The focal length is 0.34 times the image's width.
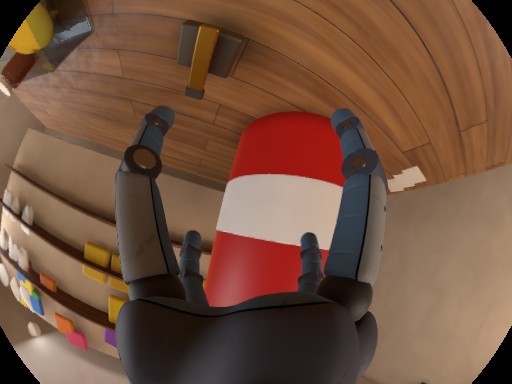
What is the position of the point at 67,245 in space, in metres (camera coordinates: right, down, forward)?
(-1.286, 0.365, 0.636)

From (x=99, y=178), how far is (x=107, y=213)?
25.5cm

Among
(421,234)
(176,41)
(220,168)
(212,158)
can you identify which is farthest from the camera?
(421,234)

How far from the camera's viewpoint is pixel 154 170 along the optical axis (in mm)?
60

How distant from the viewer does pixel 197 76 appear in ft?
0.710

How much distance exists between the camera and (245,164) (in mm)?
350

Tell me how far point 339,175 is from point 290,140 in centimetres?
11.1

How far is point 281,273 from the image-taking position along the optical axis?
0.795ft

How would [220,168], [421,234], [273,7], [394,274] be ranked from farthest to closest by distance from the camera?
1. [394,274]
2. [421,234]
3. [220,168]
4. [273,7]

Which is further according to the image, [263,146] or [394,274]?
[394,274]

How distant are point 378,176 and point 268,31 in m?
0.254

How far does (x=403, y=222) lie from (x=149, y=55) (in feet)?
7.793

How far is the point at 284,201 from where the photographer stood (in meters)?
0.275

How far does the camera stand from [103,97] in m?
0.324

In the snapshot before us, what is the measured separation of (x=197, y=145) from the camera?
1.858 feet

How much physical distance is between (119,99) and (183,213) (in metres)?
0.841

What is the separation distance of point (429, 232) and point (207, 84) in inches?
86.01

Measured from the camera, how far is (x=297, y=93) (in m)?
0.283

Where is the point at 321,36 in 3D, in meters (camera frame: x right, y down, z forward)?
(0.091, -0.216, 0.161)

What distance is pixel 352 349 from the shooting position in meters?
0.021

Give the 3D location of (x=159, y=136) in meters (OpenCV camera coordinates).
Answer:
(-0.049, -0.028, 0.075)

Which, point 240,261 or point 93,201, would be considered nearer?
point 240,261

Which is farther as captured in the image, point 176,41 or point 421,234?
point 421,234
